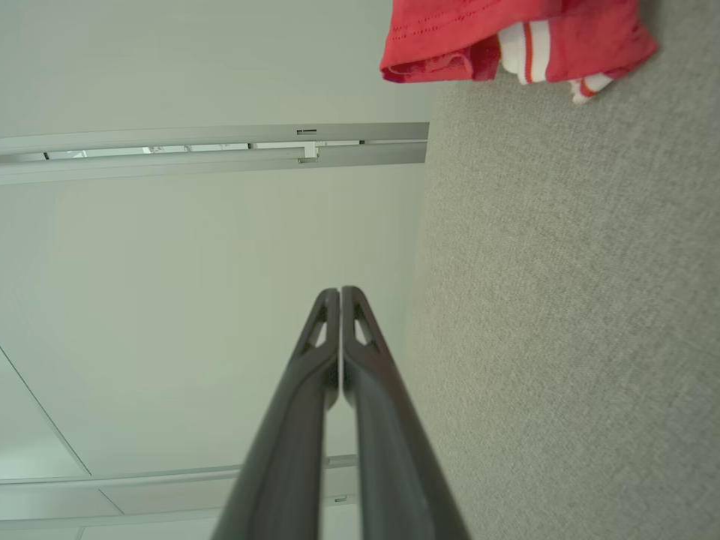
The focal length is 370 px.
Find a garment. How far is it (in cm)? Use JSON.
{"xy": [580, 42], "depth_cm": 13.3}
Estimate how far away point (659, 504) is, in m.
0.134
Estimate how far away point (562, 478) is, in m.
0.186
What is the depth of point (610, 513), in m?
0.156
